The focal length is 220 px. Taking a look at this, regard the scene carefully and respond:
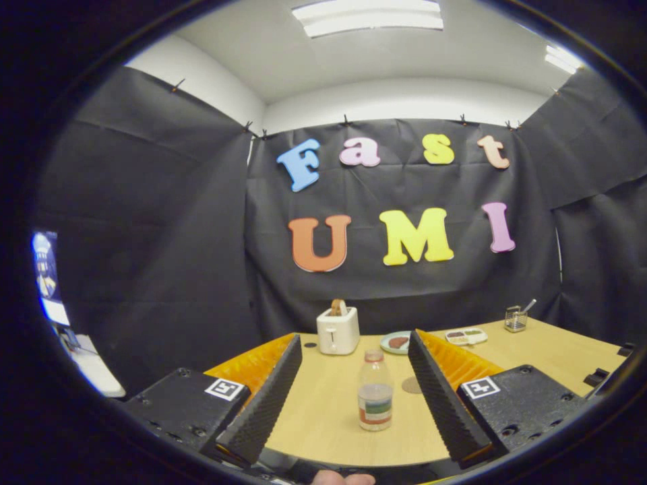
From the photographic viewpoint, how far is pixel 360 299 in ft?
3.162

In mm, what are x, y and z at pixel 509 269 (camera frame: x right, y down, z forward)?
(935, 159, 794)

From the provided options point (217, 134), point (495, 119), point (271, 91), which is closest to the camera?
point (217, 134)

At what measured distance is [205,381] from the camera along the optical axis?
6.8 centimetres

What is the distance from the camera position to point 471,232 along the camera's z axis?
0.891 meters

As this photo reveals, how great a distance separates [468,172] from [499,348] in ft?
3.422

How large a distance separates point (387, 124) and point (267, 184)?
85.7 centimetres

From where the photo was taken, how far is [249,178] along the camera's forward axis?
3.908ft

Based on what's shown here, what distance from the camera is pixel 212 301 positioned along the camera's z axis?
0.877 meters

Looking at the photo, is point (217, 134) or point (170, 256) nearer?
point (170, 256)

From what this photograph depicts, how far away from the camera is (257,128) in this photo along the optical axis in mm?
1913

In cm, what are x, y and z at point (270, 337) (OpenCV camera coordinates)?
(-29.2, 56.2, 100.6)

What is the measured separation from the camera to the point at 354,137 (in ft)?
3.823

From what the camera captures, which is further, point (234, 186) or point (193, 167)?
point (234, 186)

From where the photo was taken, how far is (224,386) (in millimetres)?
68

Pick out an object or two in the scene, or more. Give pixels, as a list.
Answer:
- small clear plastic bottle (375, 391)
- light wooden tabletop (327, 411)

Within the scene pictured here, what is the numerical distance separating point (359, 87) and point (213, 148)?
1773mm

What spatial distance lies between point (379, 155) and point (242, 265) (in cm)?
100.8
